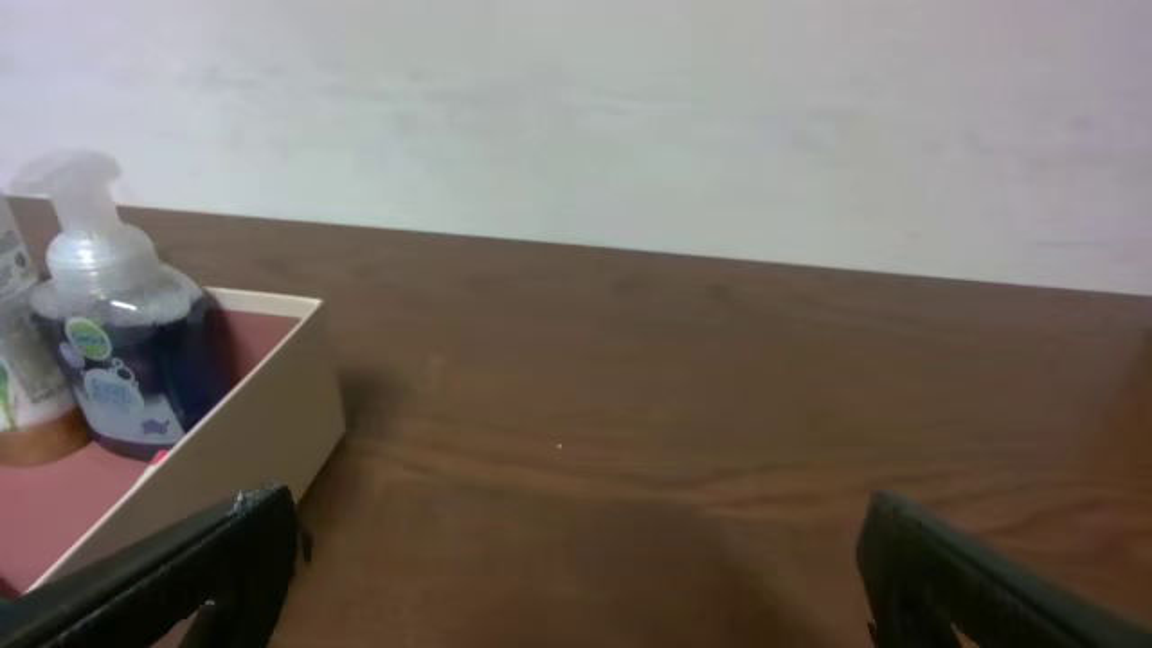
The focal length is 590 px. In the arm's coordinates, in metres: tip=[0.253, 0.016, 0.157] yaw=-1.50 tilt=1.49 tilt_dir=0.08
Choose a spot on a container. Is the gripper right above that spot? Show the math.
Container: pixel (254, 405)
Spot straight below the gripper: below the image
Gap right in the image: about -0.140 m
Gap up in the image: about 0.136 m
Image right, in the arm's axes = (cos(yaw), sin(yaw)) = (cos(-1.50), sin(-1.50)) = (0.071, -0.997)
Image up, in the arm's axes = (-sin(yaw), cos(yaw)) = (0.997, 0.071)
Move = gap right * image right + gap up * image up = -0.140 * (0.071, -0.997) + 0.136 * (0.997, 0.071) = (0.126, 0.149) m
Goal = tip + move = (0.253, 0.016) + (0.126, 0.149) = (0.379, 0.165) m
Length of the move = sqrt(0.126^2 + 0.149^2) = 0.195 m
Lined up (within 0.02 m)? 0.195 >= 0.02, so no
